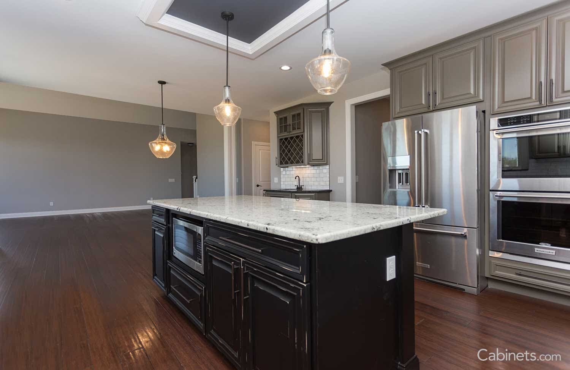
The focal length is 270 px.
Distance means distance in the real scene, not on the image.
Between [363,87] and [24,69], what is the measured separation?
4709 mm

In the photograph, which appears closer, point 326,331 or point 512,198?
point 326,331

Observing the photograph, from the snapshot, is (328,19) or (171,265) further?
(171,265)

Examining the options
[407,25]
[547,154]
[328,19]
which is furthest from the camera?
[407,25]

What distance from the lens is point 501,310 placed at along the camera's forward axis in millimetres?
2188

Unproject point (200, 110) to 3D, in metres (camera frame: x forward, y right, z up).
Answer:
(5.93, -1.83, 1.63)

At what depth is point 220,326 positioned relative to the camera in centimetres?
163

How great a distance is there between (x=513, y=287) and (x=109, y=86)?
584 centimetres

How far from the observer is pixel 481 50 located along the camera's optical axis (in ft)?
8.33

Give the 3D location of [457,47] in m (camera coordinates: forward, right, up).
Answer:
(2.68, 1.70, 1.35)

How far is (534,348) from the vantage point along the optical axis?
5.59 feet

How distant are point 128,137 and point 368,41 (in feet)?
29.5

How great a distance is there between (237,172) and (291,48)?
3907 millimetres

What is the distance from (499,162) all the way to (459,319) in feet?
4.67

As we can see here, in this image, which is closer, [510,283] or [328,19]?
[328,19]

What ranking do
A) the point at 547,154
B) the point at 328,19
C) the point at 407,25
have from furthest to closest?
the point at 407,25 → the point at 547,154 → the point at 328,19

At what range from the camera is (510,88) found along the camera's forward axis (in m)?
2.39

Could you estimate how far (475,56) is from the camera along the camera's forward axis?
2.57 meters

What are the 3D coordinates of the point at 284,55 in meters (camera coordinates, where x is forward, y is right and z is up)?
(3.26, -0.01, 1.55)

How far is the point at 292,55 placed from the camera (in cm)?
327

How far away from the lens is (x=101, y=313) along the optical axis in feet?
7.36

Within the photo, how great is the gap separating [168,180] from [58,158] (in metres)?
3.26

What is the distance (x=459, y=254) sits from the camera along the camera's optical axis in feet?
8.46
